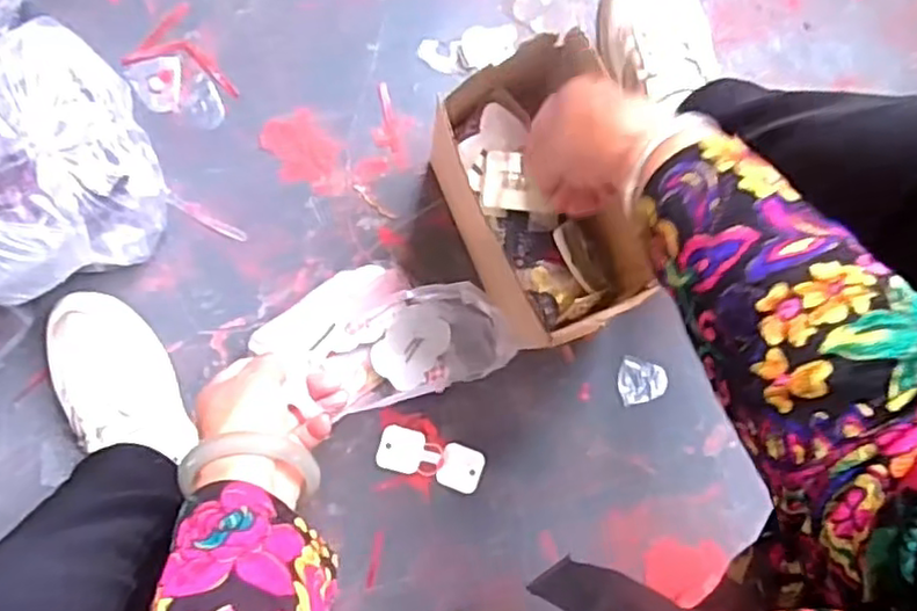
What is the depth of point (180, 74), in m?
0.67
